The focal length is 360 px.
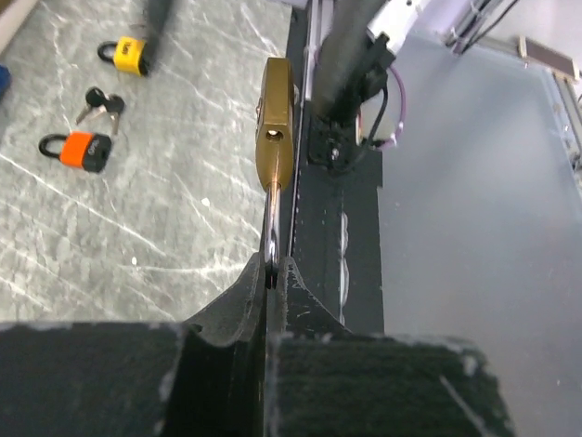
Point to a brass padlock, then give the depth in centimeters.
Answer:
(277, 125), 13.5 centimeters

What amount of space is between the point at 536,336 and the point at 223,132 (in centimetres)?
49.8

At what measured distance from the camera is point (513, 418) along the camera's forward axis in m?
0.412

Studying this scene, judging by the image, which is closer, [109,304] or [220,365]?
[220,365]

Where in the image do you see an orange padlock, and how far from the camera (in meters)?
(77, 151), 0.409 meters

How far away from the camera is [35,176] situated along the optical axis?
40.6 centimetres

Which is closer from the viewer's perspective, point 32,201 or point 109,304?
point 109,304

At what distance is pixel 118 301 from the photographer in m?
0.371

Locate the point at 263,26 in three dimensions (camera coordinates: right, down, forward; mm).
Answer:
(-47, -323, 611)

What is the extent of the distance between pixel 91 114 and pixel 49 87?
0.066 metres

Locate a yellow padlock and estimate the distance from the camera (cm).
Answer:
(130, 56), 47.9 cm

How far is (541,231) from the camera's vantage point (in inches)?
22.03

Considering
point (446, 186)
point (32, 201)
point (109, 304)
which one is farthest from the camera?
point (446, 186)

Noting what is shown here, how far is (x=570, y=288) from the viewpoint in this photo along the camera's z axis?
52.4 cm

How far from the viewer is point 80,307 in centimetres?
36.0

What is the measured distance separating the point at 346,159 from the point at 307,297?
0.432 m

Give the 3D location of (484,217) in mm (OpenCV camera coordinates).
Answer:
(290, -2, 542)

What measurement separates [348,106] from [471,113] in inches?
11.07

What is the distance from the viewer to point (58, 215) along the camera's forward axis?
0.394 m

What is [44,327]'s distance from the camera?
3.5 centimetres
